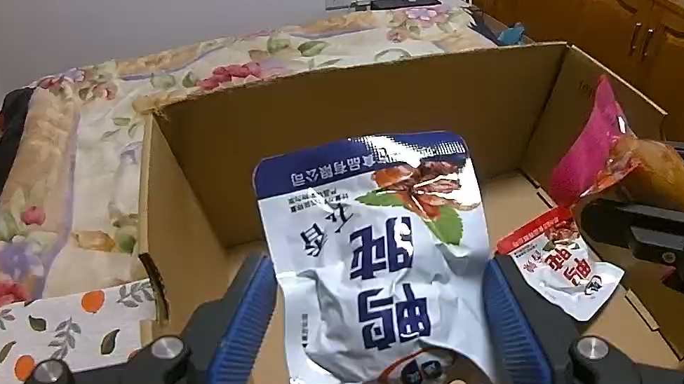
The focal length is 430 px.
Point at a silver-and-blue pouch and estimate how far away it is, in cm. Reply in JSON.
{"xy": [385, 282], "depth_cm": 10.5}
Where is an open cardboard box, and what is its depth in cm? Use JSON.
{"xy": [357, 100], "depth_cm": 27.0}
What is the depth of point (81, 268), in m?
0.524
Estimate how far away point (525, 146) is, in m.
0.361
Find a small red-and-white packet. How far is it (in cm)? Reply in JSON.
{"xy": [560, 268], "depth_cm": 27.6}
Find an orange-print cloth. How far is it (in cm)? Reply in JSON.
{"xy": [55, 331], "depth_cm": 22.0}
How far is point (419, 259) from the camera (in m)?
0.109
